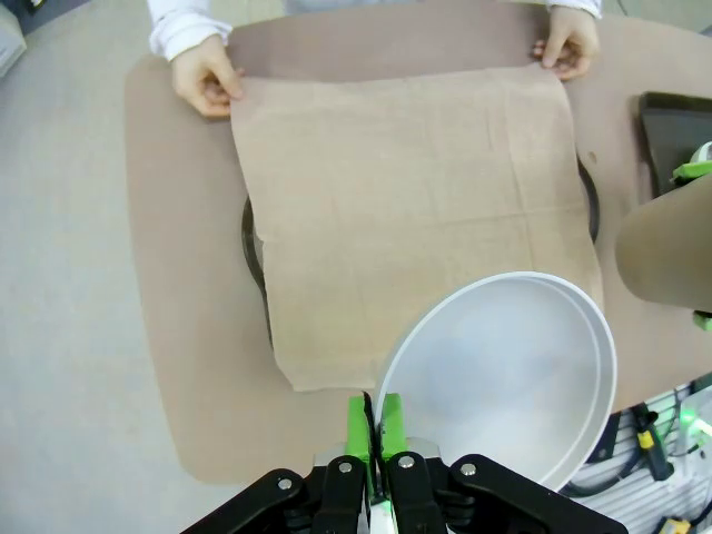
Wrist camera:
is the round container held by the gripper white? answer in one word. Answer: yes
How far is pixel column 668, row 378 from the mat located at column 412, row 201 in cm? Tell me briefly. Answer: Straight line: 47.9cm.
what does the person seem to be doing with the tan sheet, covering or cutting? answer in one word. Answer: covering
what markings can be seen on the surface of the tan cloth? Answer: faint fold creases
